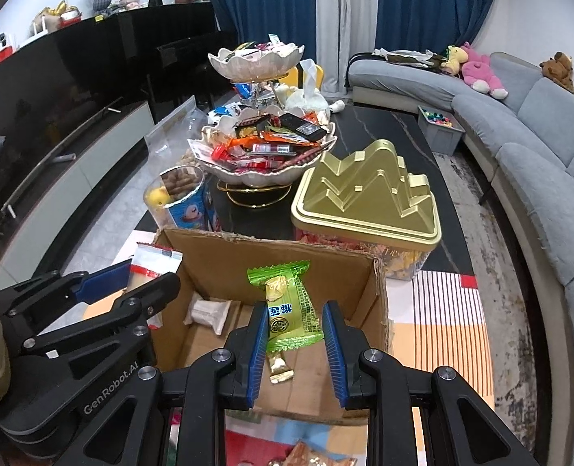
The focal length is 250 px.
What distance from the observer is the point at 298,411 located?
24.4cm

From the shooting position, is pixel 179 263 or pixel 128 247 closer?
pixel 179 263

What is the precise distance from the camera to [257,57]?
1.187ft

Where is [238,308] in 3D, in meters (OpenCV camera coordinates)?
(-0.067, 0.105, 0.332)

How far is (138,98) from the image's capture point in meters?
1.33

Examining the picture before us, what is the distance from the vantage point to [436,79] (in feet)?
4.21

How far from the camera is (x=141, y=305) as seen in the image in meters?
0.11

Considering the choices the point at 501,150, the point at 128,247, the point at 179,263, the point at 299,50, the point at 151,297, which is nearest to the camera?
the point at 151,297

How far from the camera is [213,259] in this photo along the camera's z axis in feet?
0.89

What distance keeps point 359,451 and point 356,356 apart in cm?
26.0

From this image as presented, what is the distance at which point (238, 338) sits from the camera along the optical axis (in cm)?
8.7

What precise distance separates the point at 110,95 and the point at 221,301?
1.75 m

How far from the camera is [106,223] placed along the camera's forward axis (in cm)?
110.1

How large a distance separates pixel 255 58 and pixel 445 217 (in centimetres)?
48.1

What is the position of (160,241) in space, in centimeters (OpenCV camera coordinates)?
(-13.8, 0.8, 24.9)

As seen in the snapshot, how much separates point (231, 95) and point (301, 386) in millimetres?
2574

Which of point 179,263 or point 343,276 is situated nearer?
point 179,263
